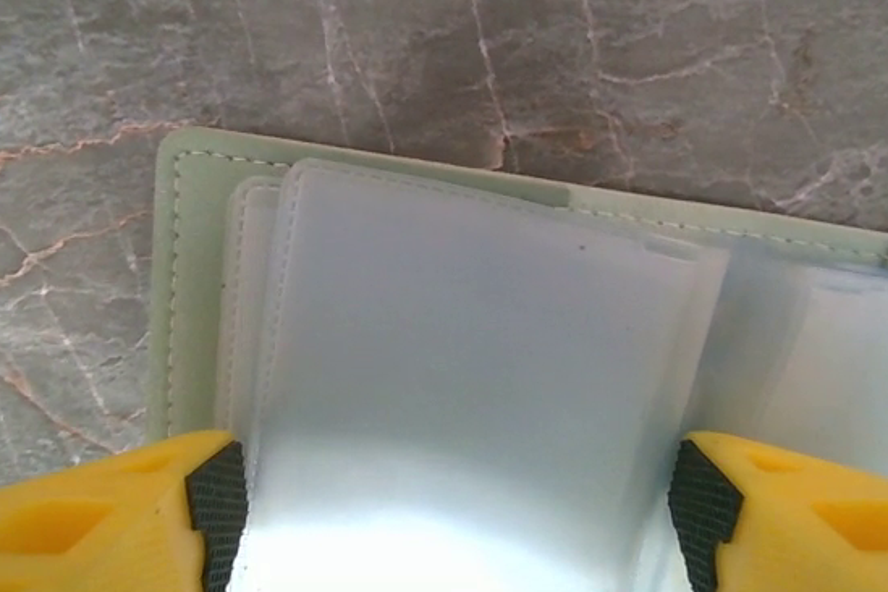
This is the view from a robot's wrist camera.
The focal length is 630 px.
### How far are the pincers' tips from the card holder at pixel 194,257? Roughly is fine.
5 centimetres from the fingertips.

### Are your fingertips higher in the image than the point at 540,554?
Yes.

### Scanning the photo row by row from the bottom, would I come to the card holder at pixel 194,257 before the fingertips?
No.

